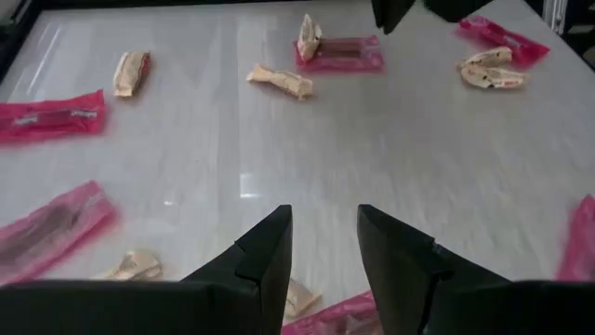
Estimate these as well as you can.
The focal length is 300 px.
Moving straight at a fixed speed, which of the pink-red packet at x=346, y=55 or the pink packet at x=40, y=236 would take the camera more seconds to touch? the pink-red packet
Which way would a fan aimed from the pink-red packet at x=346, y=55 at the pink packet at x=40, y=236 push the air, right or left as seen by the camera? left
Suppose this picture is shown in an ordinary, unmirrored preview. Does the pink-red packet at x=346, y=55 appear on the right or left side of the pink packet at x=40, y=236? right
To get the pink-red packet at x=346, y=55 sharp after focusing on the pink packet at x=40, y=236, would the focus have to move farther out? yes
